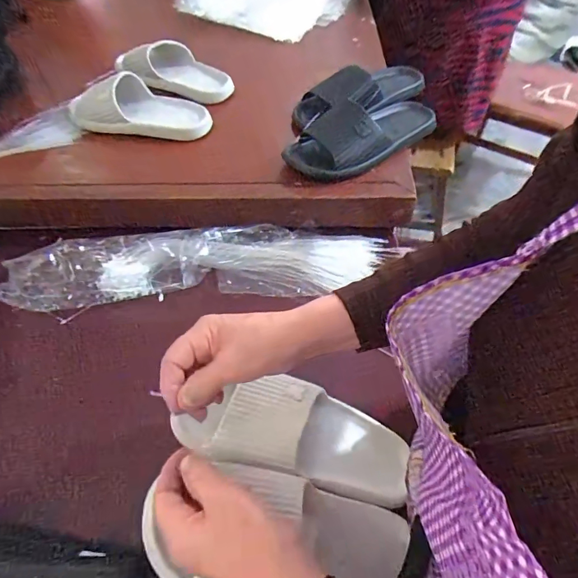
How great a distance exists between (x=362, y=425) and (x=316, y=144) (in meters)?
0.435

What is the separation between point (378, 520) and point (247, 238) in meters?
0.431

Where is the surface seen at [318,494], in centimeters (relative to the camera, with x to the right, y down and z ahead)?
(2.9, 20.1, 41.7)

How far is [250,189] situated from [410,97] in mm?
375

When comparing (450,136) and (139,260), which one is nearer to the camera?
(139,260)

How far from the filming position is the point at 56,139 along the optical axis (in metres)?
0.745

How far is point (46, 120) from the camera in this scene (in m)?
0.759

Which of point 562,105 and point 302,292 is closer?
point 302,292

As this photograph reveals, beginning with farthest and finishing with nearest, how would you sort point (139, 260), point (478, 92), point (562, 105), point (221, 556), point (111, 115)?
point (562, 105)
point (478, 92)
point (111, 115)
point (139, 260)
point (221, 556)

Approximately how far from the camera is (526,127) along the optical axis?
64.12 inches

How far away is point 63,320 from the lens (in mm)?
609

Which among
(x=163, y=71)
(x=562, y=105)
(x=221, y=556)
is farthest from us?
(x=562, y=105)

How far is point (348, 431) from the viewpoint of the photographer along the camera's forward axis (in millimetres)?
468

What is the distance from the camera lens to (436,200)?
1215 millimetres

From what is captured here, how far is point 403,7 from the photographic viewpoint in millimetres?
1053

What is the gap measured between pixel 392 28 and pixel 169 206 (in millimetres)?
782

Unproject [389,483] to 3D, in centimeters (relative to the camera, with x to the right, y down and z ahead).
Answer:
(10.5, 20.2, 44.4)

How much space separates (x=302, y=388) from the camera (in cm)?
44.3

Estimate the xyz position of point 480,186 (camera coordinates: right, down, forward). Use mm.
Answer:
(875, -469, 1947)

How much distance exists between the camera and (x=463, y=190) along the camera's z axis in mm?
1938

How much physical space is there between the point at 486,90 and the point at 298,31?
737 mm

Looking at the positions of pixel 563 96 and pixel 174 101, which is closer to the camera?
pixel 174 101

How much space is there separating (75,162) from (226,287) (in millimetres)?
394
